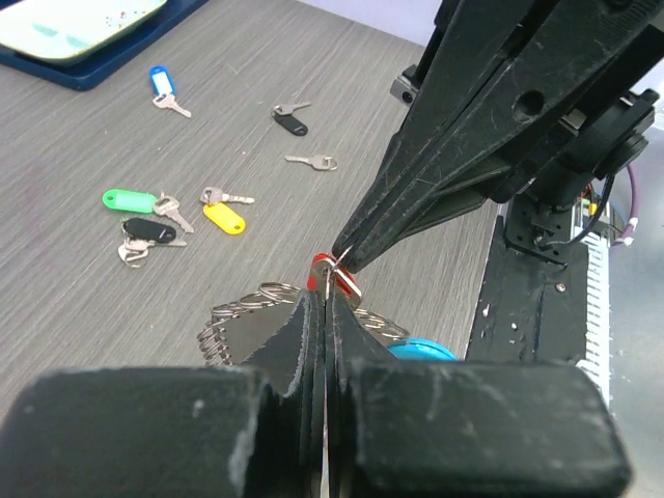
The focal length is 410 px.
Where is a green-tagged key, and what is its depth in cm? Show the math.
Location: (116, 199)
Opposite edges: (103, 197), (153, 204)
Apparent size = sqrt((153 - 103)^2 + (204 - 197)^2) = 50 px
Physical size: about 4.5 cm
Distance = focal length * physical size / apparent size = 410 * 4.5 / 50 = 36.9 cm
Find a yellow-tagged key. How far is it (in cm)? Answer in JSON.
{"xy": [220, 213], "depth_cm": 39.7}
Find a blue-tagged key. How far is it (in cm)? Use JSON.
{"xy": [162, 82], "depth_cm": 48.9}
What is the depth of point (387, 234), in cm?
14.3
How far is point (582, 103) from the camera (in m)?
0.153
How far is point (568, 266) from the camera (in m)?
0.428
